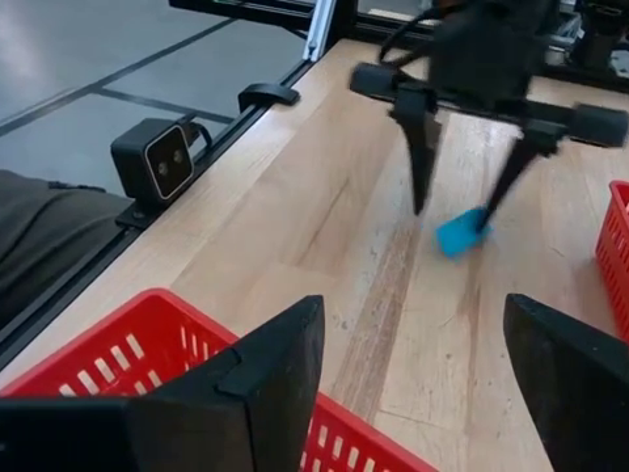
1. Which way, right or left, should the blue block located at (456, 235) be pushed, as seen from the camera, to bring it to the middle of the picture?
left
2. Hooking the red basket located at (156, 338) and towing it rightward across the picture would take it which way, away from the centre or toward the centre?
toward the centre
